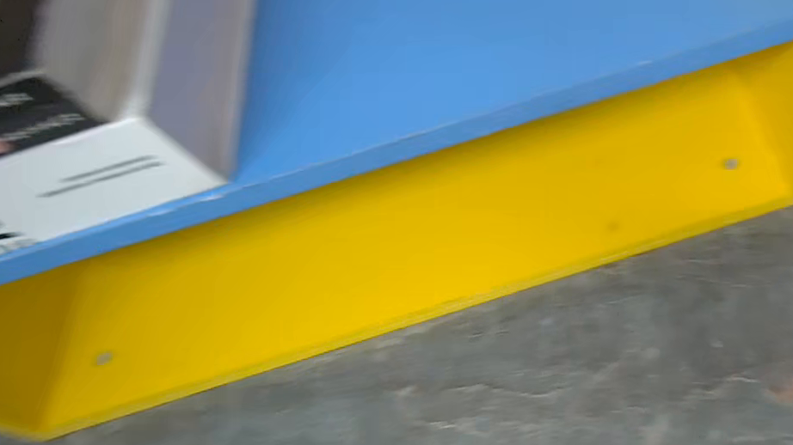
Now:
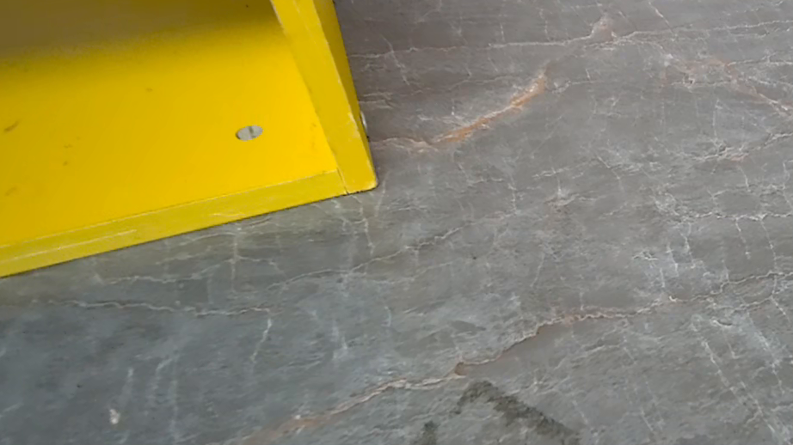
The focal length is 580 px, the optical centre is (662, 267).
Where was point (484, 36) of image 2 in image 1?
out of view
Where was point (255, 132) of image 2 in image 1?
[735, 163]
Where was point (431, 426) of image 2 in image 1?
out of view
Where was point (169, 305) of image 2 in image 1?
[716, 279]
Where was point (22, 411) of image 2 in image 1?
[672, 336]
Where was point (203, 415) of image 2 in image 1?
[758, 347]
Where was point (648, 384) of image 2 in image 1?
out of view
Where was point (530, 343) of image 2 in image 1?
out of view
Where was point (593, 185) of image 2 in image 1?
out of view
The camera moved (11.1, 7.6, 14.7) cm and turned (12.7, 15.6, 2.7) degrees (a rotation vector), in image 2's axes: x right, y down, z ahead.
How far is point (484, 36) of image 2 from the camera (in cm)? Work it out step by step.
In image 1: out of view, so can't triangulate
Depth ≈ 32.9 cm
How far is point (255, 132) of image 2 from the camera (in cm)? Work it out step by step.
In image 1: (735, 163)
Lens distortion: small, but non-square pixels can throw off triangulation
Depth ≈ 24.4 cm
